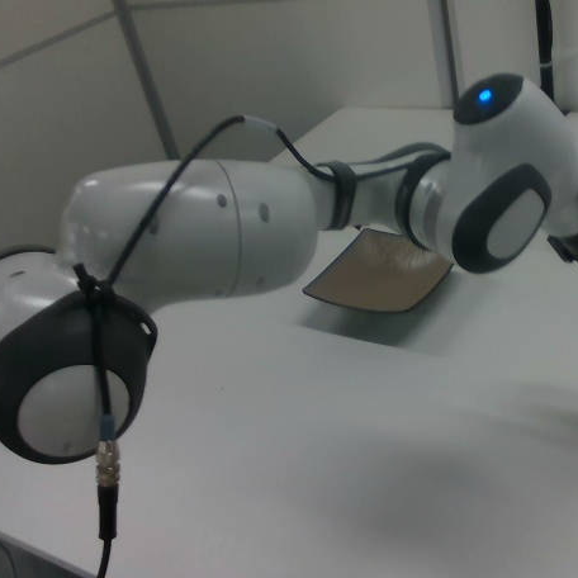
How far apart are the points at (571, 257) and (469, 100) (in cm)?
29.9
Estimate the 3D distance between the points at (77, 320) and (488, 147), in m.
0.375
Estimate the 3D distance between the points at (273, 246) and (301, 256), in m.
0.030
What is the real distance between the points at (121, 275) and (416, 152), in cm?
35.2
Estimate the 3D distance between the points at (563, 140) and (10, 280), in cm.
48.0
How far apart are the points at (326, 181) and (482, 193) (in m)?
0.145
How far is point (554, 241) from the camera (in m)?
0.897
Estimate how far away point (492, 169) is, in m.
0.691
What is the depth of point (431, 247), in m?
0.748
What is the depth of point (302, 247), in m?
0.596
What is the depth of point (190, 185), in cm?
55.7
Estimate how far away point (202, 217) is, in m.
0.552
